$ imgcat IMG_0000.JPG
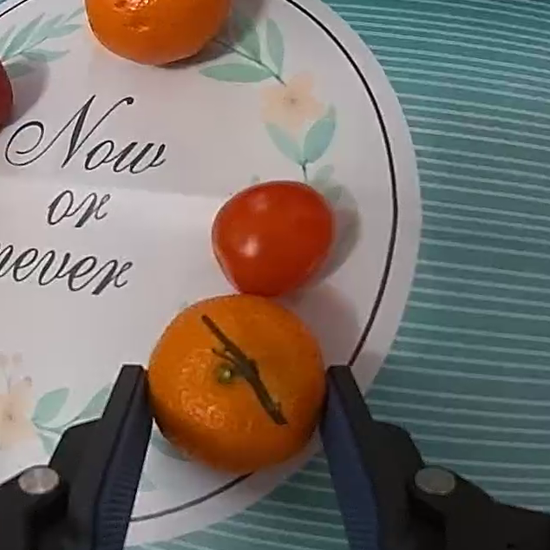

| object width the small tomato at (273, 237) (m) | 0.029 |
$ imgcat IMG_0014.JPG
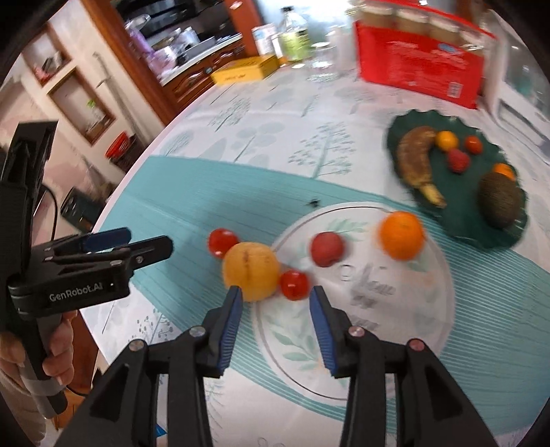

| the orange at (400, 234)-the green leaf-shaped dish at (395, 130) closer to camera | orange |
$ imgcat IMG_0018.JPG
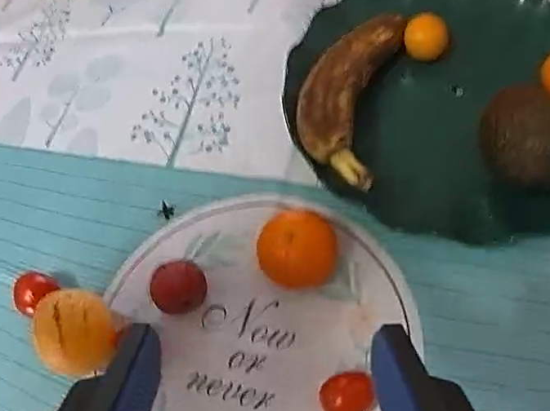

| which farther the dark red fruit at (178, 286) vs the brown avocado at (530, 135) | dark red fruit |
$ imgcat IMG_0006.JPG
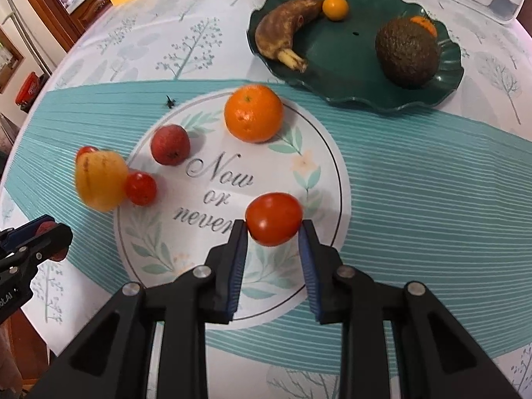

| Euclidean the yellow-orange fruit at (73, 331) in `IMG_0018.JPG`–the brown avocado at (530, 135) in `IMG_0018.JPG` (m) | 0.270 |
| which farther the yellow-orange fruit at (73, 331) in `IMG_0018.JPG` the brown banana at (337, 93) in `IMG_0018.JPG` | brown banana |
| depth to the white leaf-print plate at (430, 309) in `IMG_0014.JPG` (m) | 0.148 |
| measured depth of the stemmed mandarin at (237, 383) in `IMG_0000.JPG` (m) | 0.099 |
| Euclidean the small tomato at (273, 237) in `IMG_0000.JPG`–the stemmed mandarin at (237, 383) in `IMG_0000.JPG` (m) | 0.035 |
